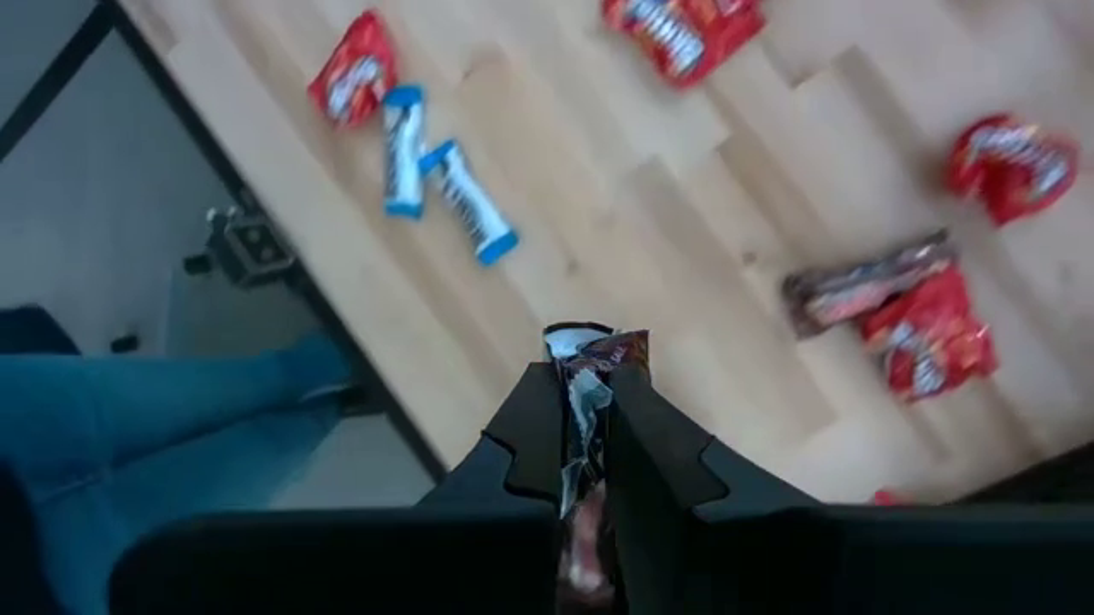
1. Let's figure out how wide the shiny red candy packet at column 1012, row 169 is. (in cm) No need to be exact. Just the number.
6
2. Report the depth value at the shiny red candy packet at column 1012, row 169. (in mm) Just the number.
303
